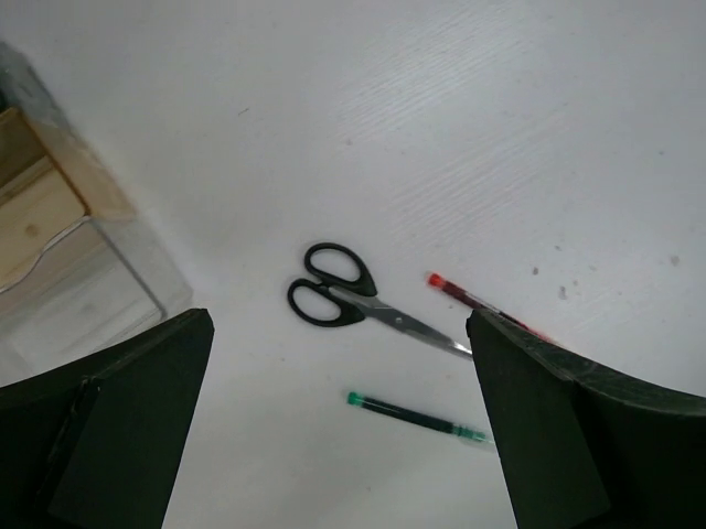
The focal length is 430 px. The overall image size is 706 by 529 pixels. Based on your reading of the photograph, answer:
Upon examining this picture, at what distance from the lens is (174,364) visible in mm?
122

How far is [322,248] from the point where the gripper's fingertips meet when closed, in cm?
18.0

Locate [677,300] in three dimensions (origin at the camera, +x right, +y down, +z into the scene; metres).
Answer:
(0.251, 0.023, 0.333)

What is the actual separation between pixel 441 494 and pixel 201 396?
21.0 centimetres

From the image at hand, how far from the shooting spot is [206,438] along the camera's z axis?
34.7 cm

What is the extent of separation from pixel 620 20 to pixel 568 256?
0.576 feet

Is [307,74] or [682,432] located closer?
[682,432]

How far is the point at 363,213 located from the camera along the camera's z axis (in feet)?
1.076

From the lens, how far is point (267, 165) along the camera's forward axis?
32.5 centimetres

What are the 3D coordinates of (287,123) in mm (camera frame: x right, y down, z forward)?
(-51, -110, 322)

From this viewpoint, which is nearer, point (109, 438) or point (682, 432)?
point (682, 432)

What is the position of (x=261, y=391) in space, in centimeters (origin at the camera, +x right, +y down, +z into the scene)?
(-7.5, 9.6, 34.2)

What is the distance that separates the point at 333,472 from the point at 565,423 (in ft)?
0.997

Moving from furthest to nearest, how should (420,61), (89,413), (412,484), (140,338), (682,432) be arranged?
(412,484) → (420,61) → (140,338) → (89,413) → (682,432)

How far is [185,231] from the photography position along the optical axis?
0.330 m

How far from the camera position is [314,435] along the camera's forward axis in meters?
0.346

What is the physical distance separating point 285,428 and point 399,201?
0.201m

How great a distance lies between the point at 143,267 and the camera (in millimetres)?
333

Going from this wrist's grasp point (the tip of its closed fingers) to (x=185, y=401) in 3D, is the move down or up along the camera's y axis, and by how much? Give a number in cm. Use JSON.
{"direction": "down", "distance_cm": 2.3}

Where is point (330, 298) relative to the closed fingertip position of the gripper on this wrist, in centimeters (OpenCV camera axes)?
(-1.4, 0.5, 17.9)

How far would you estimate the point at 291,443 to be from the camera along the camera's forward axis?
34.6 centimetres

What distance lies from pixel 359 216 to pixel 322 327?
0.091 meters

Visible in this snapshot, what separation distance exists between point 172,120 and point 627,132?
34.1 cm

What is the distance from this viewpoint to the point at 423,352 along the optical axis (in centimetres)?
33.8

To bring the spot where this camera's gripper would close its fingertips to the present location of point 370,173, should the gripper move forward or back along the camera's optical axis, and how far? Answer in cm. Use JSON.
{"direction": "forward", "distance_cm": 17.5}

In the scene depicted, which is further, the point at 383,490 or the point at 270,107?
the point at 383,490

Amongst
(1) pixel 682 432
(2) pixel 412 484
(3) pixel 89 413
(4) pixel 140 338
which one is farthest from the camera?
(2) pixel 412 484
